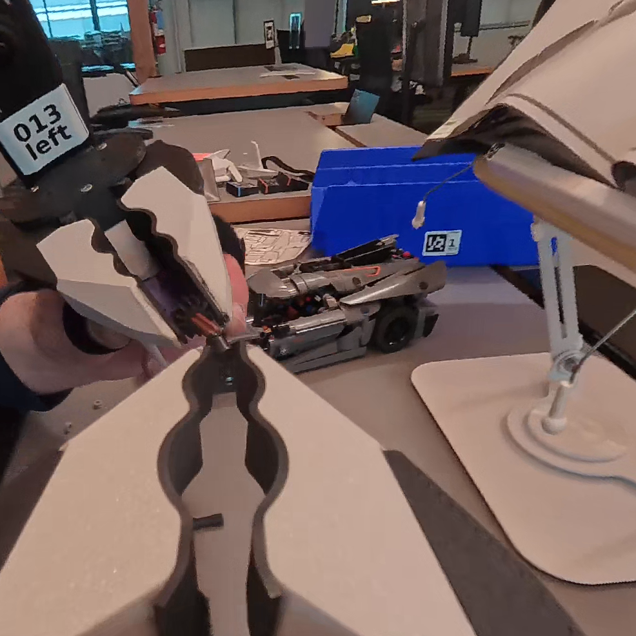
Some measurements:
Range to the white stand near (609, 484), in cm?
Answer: 36 cm.
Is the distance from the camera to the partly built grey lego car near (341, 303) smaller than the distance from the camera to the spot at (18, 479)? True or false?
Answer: False.
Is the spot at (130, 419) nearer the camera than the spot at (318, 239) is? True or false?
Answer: True.
